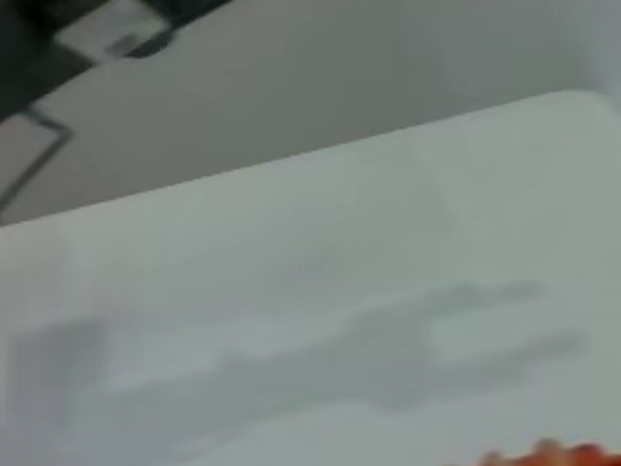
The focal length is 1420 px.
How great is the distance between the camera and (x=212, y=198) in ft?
2.691

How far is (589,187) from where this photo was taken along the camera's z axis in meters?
0.731

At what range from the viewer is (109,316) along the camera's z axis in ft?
2.341

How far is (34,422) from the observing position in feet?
2.102

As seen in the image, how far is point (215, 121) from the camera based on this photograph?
1.174m

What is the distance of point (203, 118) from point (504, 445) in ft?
2.207

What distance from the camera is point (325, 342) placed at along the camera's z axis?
0.647m

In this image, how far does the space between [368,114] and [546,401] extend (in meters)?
0.655

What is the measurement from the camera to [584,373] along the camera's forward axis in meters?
0.577

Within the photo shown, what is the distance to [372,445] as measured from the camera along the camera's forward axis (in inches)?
22.30

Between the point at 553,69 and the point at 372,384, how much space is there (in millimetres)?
357

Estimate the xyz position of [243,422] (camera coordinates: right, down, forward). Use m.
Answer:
(-0.028, 0.079, 0.602)

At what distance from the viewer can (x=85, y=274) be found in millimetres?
764

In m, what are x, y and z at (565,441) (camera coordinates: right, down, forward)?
(0.097, 0.080, 0.539)

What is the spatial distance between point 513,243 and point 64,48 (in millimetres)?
240

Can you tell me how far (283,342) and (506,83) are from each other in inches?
15.97

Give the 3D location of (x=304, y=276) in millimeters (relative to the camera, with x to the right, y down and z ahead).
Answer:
(-3, 22, 709)

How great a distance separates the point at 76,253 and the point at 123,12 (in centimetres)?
24.7
